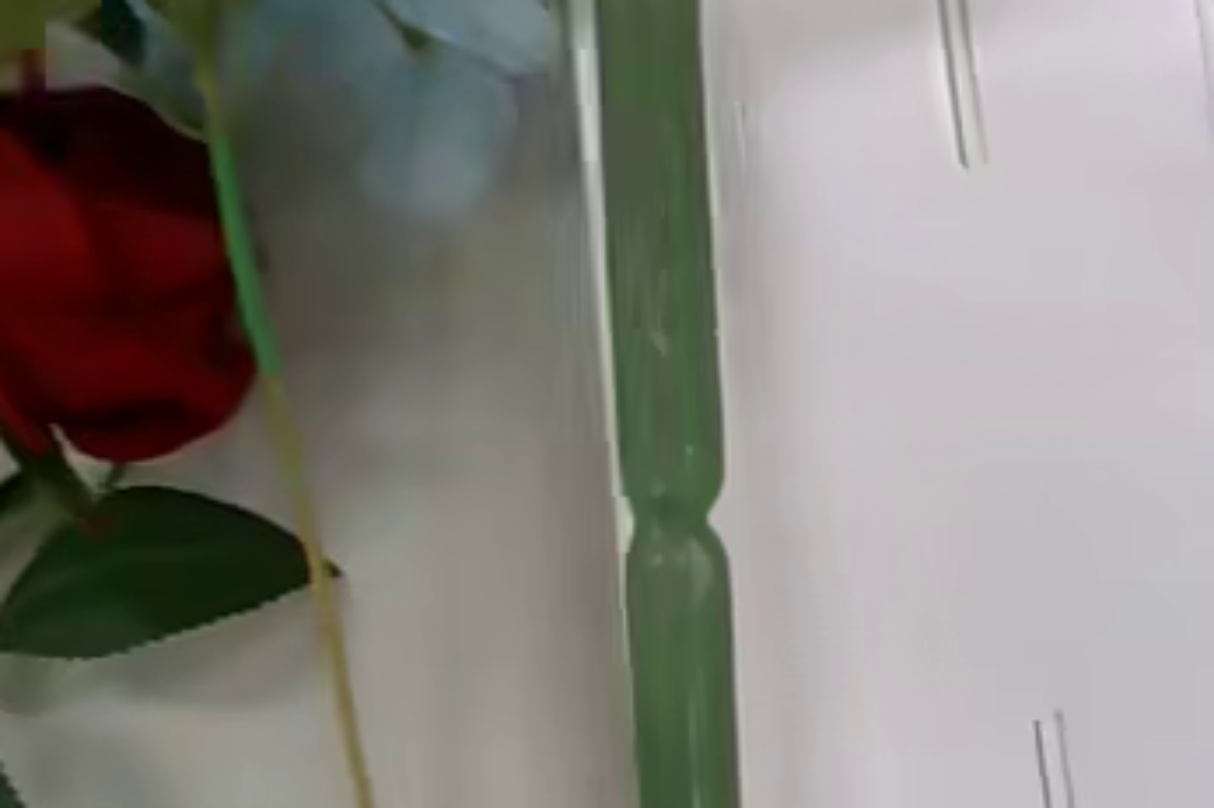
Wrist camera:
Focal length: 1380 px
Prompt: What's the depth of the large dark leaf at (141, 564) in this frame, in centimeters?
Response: Roughly 28.0 cm

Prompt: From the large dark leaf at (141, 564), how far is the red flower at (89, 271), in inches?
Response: Roughly 2.6 in

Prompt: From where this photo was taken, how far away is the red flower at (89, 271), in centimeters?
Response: Roughly 25.1 cm

